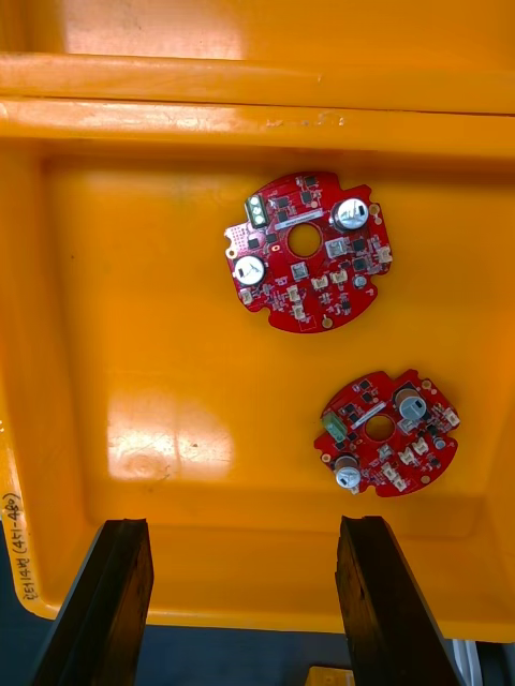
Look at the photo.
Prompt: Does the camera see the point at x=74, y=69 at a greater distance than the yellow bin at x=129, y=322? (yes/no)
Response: No.

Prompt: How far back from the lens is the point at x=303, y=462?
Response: Around 30.2 centimeters.

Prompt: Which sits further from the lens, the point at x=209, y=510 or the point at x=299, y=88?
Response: The point at x=209, y=510.

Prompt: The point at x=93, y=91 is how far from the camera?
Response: Around 16.7 centimeters.

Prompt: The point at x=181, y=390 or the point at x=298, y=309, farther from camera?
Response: The point at x=181, y=390.

